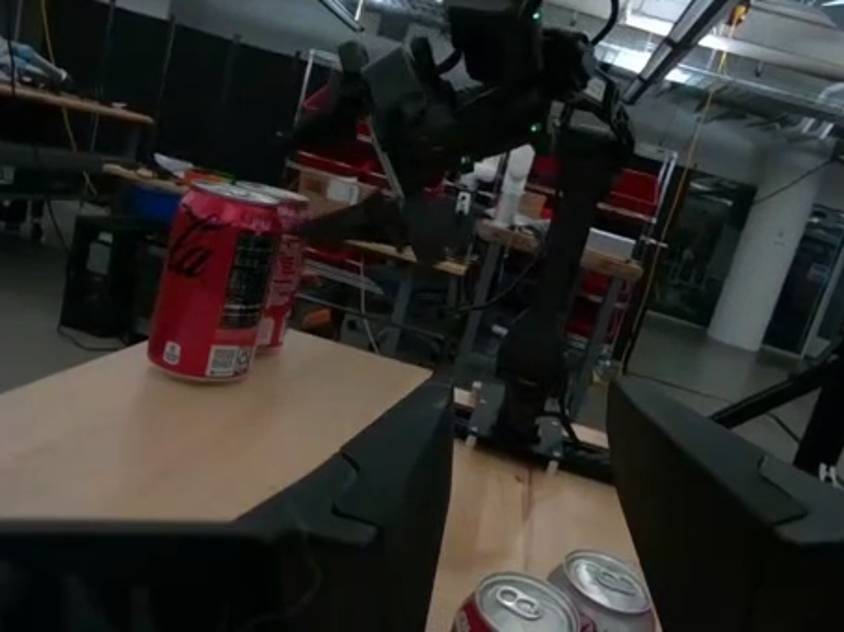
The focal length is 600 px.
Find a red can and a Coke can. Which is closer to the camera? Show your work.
Red can: at (209, 309), depth ≈ 37.7 cm
Coke can: at (515, 603), depth ≈ 31.5 cm
Depths: 31.5 < 37.7
Answer: Coke can
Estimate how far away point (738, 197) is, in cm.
470.1
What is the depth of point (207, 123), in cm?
352.2
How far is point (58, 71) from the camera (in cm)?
322.7
